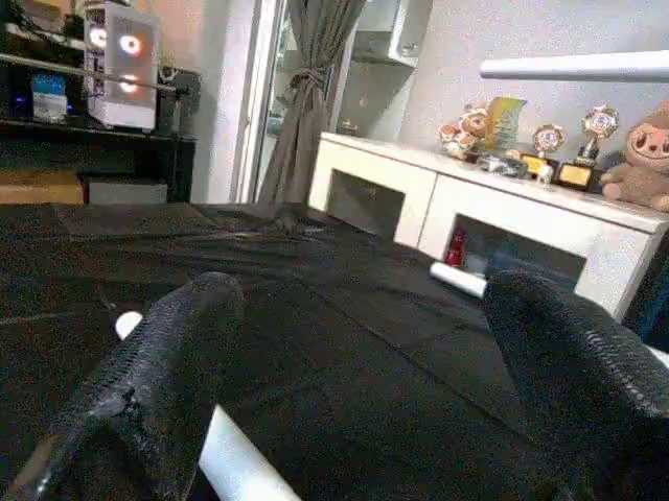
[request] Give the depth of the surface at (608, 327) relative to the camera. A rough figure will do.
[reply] 3 in.
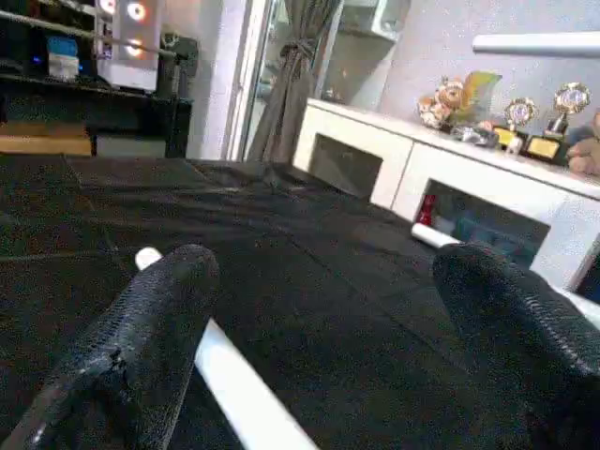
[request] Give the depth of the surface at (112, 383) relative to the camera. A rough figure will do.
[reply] 2 in.
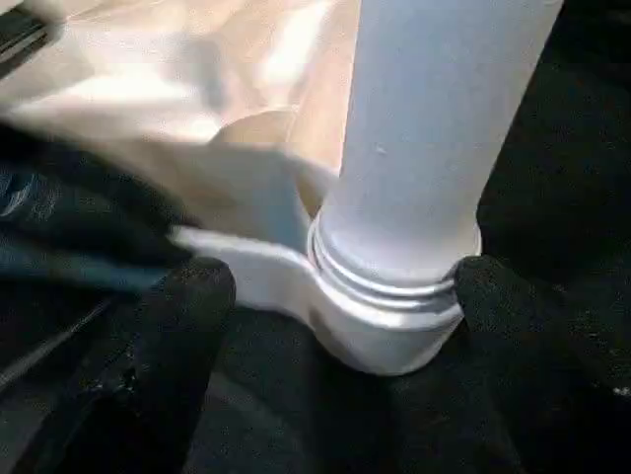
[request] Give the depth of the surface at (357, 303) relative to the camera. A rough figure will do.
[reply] 4 in.
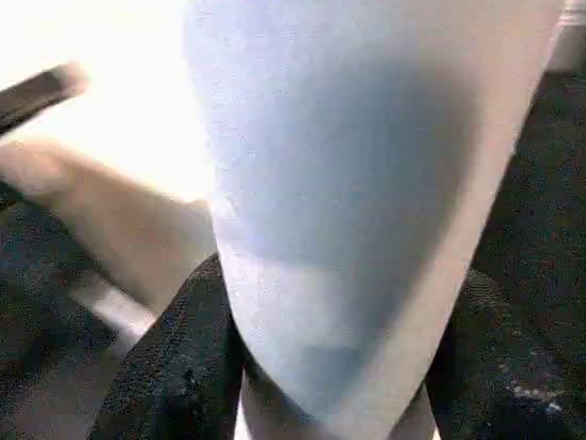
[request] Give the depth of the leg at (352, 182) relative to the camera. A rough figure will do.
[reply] 2 in.
